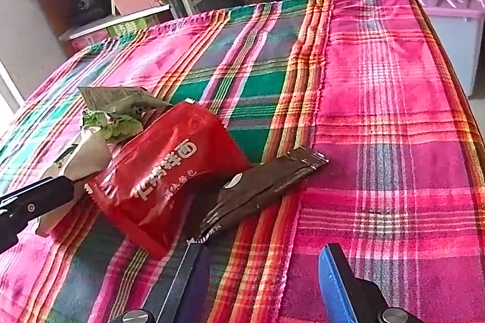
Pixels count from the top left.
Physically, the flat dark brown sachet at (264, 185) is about 8 centimetres in length.
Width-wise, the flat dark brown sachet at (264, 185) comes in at 2 centimetres.
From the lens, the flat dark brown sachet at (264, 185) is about 19 centimetres away.
